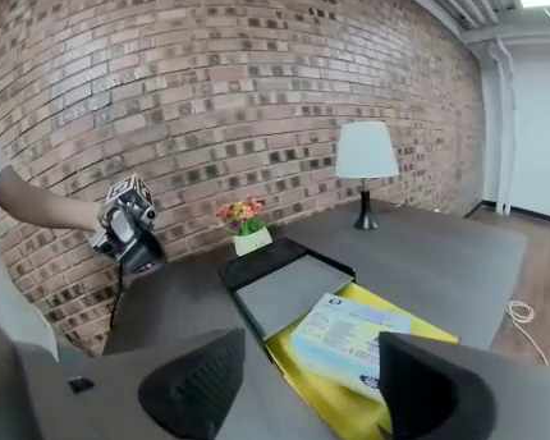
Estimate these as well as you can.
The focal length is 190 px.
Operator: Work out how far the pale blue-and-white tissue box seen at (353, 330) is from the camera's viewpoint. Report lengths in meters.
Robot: 0.189
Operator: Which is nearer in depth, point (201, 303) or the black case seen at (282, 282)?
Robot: black case seen at (282, 282)
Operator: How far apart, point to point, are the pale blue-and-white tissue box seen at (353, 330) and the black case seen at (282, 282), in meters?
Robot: 0.190
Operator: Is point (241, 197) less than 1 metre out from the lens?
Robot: yes
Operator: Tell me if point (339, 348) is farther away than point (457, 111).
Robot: no
